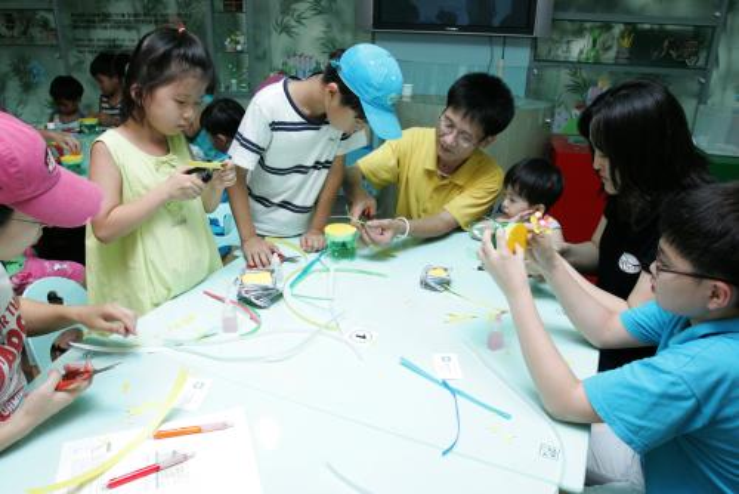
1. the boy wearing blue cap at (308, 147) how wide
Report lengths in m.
0.29 m
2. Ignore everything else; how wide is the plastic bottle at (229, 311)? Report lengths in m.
0.03 m
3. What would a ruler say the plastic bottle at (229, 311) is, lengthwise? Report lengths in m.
0.10 m
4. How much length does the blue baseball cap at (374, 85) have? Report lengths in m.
0.24 m
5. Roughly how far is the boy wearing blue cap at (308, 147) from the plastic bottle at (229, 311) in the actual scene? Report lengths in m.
0.58 m
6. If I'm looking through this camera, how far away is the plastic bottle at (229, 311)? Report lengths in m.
1.44 m
